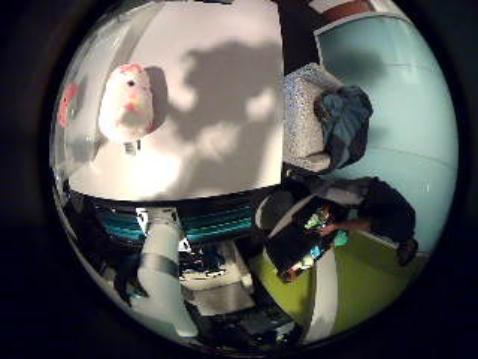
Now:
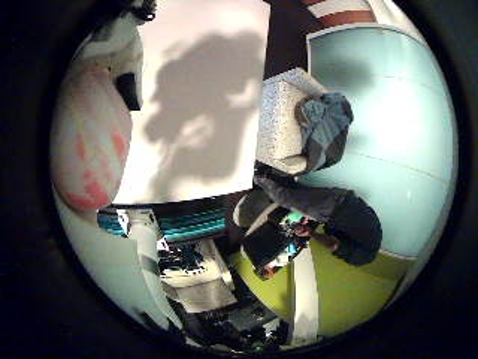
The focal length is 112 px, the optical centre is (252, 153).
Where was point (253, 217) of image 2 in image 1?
[276, 219]
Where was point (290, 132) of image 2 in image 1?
[311, 129]
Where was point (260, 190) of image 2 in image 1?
[283, 191]
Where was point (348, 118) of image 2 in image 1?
[368, 111]
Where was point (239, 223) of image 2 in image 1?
[261, 225]
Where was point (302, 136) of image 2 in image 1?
[323, 133]
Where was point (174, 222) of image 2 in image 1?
[197, 221]
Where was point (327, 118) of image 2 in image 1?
[347, 112]
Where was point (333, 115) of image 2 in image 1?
[353, 109]
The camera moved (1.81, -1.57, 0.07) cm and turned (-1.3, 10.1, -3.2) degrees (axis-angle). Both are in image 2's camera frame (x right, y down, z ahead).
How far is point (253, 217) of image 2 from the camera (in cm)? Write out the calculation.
Match in image 1: (276, 219)
Lens distortion: too large to triangulate
Depth by eye ≈ 151.3 cm
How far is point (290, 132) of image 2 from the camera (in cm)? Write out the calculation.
Match in image 1: (311, 129)
Lens distortion: small
With the camera's turn undone = (311, 129) rotated by (1.3, -10.1, 3.2) degrees = (289, 131)
Shift in x = 289 - 290 = -1 px, too small to triangulate
Depth by eye ≈ 95.1 cm
